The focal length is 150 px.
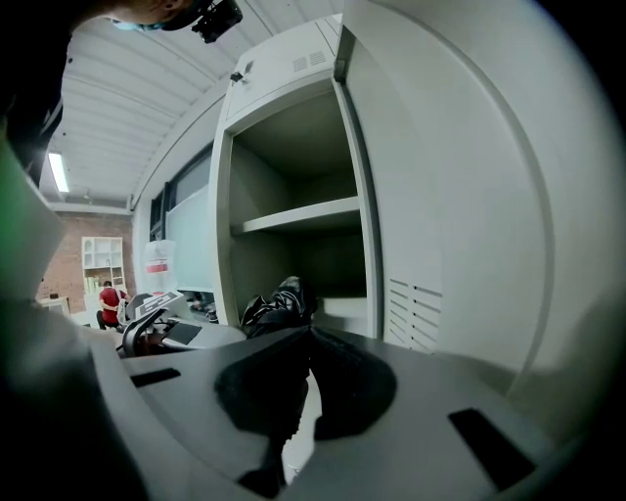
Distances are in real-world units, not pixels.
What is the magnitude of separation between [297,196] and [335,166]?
0.636 feet

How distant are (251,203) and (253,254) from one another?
0.127 meters

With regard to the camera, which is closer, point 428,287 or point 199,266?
point 428,287

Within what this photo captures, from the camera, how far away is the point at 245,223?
28.0cm

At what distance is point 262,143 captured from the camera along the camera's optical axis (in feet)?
1.008

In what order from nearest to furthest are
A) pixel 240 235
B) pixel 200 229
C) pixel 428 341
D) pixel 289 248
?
pixel 428 341
pixel 240 235
pixel 289 248
pixel 200 229

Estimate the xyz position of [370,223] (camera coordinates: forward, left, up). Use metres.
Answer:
(0.154, -0.062, 0.029)

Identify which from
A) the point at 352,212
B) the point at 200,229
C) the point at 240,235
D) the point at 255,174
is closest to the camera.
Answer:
the point at 352,212

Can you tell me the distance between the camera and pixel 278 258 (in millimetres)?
447

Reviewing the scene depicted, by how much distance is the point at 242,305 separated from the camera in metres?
0.274

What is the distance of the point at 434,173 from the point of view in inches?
2.55

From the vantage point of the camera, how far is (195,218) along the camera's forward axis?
1504mm

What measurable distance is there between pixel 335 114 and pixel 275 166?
0.833ft

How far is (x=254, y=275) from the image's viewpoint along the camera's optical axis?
1.094ft

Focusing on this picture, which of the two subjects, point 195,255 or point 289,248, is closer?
point 289,248

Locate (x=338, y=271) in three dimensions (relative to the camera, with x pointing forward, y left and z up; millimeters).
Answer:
(556, -97, -83)

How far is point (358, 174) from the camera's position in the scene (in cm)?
15.5

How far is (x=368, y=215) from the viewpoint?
0.154 meters

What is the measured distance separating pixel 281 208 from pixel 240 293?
30.9 centimetres

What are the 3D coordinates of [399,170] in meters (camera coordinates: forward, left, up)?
(0.101, -0.069, 0.064)

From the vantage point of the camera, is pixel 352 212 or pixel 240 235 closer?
pixel 352 212

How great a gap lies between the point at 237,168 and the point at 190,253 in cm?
186.7

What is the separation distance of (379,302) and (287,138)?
0.386 m
